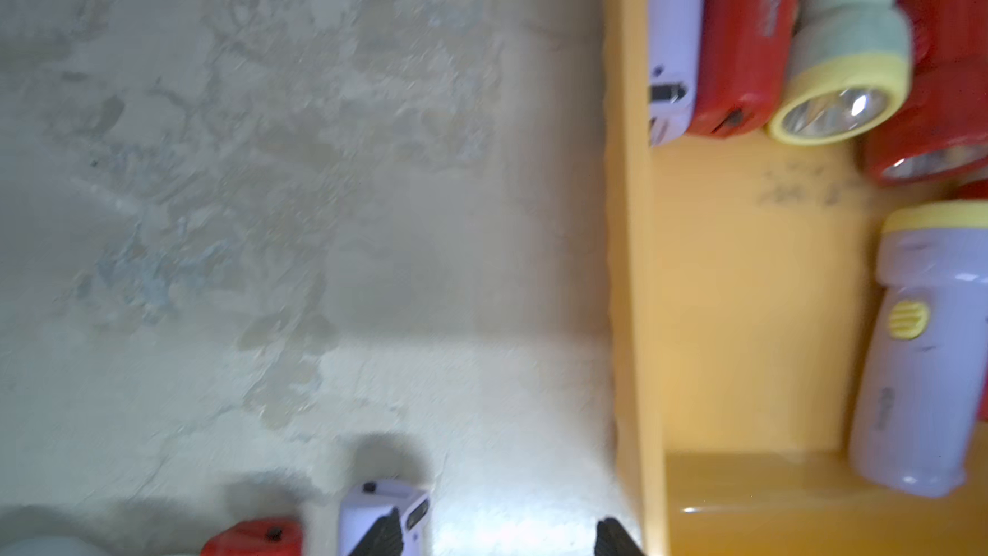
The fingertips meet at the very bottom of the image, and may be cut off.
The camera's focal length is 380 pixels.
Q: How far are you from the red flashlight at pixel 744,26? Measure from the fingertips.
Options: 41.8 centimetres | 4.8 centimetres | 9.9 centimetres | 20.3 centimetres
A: 20.3 centimetres
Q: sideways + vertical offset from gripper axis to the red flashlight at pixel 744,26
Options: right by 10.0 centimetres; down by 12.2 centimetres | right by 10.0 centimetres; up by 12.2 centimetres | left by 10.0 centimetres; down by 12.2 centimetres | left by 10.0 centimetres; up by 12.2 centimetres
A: right by 10.0 centimetres; up by 12.2 centimetres
